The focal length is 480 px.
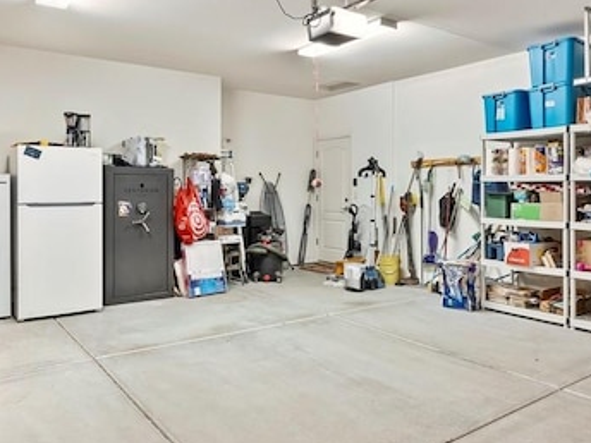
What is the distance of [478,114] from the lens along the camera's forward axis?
607 cm

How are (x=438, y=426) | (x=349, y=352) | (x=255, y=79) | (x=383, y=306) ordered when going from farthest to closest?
(x=255, y=79)
(x=383, y=306)
(x=349, y=352)
(x=438, y=426)

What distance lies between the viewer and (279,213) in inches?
318

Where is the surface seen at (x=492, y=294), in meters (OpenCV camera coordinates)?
(2.14, 0.78, 5.32)

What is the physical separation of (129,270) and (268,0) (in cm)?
337

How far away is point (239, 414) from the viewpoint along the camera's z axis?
2838 mm

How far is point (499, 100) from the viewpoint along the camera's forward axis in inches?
200

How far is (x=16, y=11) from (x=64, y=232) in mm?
2170

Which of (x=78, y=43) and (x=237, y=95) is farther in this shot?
(x=237, y=95)

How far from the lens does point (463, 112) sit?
624 centimetres

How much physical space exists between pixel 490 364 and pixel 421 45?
11.2ft

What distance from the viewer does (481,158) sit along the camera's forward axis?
17.6 feet

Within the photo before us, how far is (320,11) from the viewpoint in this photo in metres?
3.47

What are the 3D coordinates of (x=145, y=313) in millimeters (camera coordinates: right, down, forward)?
(-1571, 945, 5160)

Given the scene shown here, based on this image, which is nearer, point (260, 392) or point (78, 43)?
point (260, 392)

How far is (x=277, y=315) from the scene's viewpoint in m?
5.03

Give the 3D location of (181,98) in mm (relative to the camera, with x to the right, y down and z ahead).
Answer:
(-1561, -1696, 6532)

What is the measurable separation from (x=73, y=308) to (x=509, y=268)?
4.56 meters

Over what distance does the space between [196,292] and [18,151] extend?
248 centimetres

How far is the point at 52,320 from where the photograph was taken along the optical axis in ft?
16.2

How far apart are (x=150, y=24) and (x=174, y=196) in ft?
7.34

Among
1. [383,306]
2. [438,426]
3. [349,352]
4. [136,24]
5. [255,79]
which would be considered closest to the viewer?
[438,426]

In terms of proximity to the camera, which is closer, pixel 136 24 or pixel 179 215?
pixel 136 24
